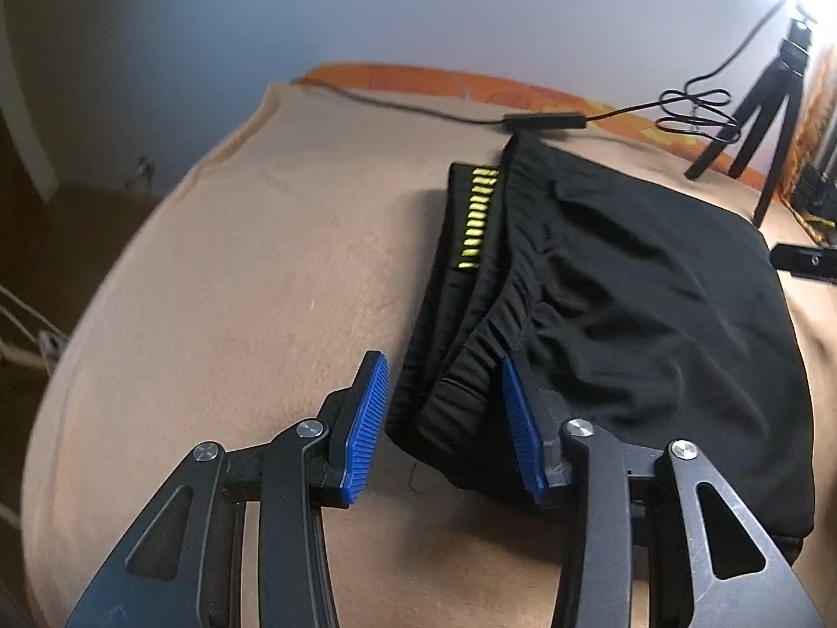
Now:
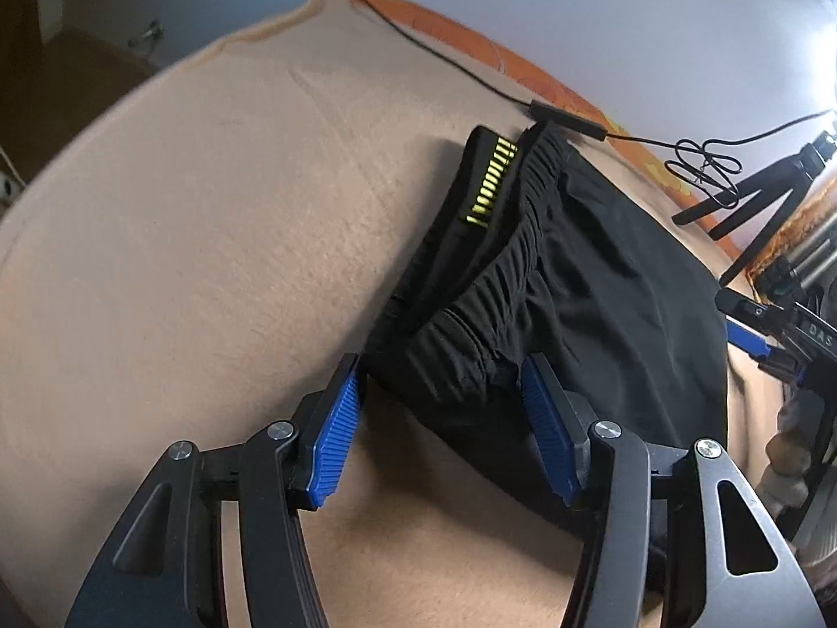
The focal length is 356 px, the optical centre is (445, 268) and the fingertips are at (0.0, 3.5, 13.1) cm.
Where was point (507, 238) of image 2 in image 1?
[502, 282]
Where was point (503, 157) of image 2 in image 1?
[484, 187]
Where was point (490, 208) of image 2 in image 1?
[481, 247]
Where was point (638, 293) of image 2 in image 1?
[666, 270]
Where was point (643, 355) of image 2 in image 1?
[691, 333]
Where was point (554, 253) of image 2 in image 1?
[560, 271]
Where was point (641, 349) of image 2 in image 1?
[686, 328]
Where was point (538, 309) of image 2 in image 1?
[552, 340]
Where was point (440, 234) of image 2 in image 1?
[437, 290]
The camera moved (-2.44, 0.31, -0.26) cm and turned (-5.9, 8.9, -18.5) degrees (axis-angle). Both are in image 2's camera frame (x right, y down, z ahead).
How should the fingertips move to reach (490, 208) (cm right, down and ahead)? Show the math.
Same point in image 1: (481, 247)
Lens distortion: small
With the camera's turn undone = (481, 247) rotated by (5.9, -8.9, 18.5) degrees = (437, 214)
Shift in x = 437 − 490 = -53 px
Pixels from centre = 437 − 445 = -8 px
Depth = (focal length × move right − pixels from centre × move ahead) ÷ shift = (356 × (-2.44) − (-8) × (-0.26)) ÷ (-53) = (-868.64 − 2.08) ÷ (-53) = -870.72 ÷ (-53) = 16.4 cm
Right of the camera = (x − centre x) × depth ÷ focal length = (490 − 445) × 16.4 ÷ 356 = 2.1 cm
Down from the camera = (y − centre y) × depth ÷ focal length = (208 − 268) × 16.4 ÷ 356 = -2.8 cm
Offset = (right, down, depth) − fingertips = (2.1, -2.8, 16.4) − (0.0, 3.5, 13.1) = (2.1, -6.3, 3.3) cm
Would the fingertips close on that exact spot? no
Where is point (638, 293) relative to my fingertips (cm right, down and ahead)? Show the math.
Same point in image 1: (666, 270)
Lens distortion: too large to triangulate
Estimated depth ≈ 19.6 cm
Right of the camera ≈ 11.9 cm
Down from the camera ≈ 1.5 cm
Offset = (right, down, depth) − fingertips = (11.9, 1.5, 19.6) − (0.0, 3.5, 13.1) = (11.9, -2.0, 6.5) cm
Would the fingertips close on that exact spot? no
